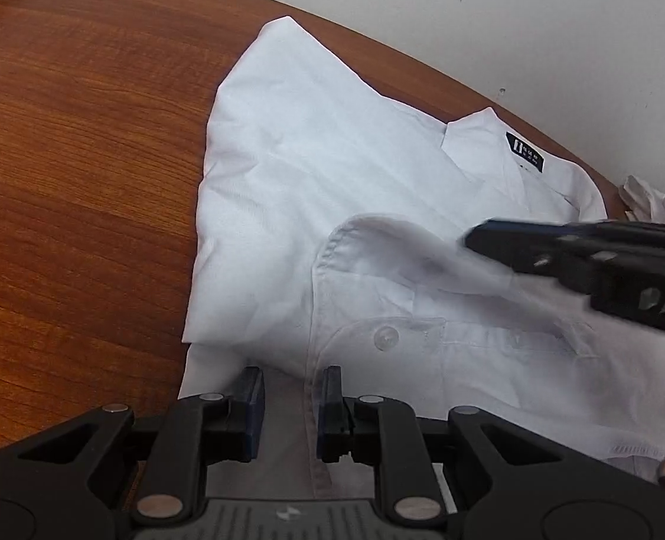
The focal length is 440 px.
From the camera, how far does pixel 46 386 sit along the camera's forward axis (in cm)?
13.0

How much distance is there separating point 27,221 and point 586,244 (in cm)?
22.8

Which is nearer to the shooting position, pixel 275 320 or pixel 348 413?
pixel 348 413

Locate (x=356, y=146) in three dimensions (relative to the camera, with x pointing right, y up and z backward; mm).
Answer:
(13, 66, -229)

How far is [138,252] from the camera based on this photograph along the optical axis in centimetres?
17.8

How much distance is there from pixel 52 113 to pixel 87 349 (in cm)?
14.6

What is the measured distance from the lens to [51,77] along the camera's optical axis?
0.213 meters

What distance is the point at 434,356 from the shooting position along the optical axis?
0.606 feet

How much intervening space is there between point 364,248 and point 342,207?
0.070ft

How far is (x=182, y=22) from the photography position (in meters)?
0.307

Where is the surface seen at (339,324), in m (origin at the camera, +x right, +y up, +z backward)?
(0.003, -0.021, -0.171)

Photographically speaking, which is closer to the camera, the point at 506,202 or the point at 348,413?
the point at 348,413

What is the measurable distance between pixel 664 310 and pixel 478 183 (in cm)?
18.2

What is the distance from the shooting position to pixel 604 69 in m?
0.444

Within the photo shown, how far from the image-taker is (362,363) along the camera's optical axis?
172 mm

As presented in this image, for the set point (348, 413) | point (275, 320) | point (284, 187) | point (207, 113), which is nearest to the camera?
point (348, 413)

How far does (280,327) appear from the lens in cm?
15.5

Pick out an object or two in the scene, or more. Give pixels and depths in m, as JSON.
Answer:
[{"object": "button", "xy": [385, 339], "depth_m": 0.180}, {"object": "table", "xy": [7, 172], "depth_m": 0.166}]
